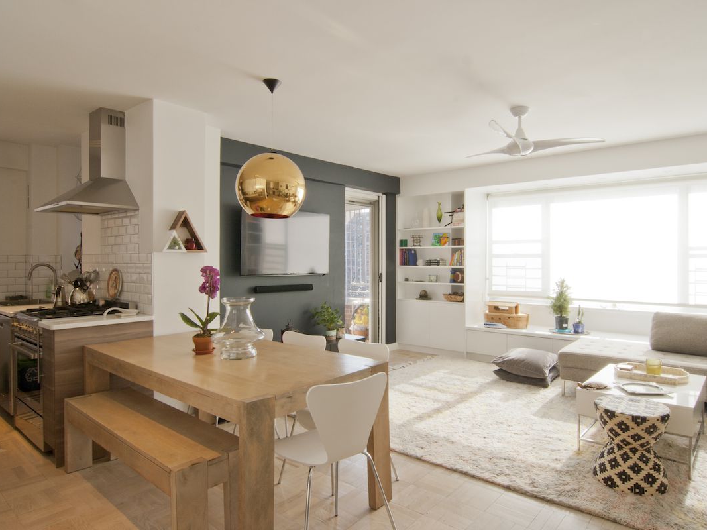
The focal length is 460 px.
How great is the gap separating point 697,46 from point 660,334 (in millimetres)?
2925

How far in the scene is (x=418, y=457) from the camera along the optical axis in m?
3.04

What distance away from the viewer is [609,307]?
5557mm

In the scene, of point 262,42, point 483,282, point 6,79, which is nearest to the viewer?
point 262,42

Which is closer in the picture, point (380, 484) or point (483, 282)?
point (380, 484)

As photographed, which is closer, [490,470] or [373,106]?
[490,470]

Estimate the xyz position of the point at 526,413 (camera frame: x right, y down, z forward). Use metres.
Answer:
(1.49, 1.28, 3.88)

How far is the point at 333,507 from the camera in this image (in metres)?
2.46

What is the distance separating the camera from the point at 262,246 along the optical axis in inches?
187

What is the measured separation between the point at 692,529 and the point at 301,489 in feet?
6.61

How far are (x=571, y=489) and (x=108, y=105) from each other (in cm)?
413

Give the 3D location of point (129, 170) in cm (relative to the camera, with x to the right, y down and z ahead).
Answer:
(-176, -74, 364)

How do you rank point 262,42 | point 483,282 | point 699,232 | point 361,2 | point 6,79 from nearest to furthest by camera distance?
point 361,2 < point 262,42 < point 6,79 < point 699,232 < point 483,282

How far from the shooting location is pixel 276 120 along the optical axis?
3.93m

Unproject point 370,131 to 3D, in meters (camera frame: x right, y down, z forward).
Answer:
(0.16, -1.25, 4.25)

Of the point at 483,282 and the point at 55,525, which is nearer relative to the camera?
the point at 55,525

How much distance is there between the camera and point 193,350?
9.26ft

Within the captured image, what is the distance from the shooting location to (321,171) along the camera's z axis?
5.49 m

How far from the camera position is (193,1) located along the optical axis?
2.10 metres

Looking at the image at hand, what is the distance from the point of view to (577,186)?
5758 millimetres

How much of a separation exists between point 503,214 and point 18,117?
5.55 m

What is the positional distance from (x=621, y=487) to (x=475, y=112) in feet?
9.16

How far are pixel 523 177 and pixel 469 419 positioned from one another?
3143mm
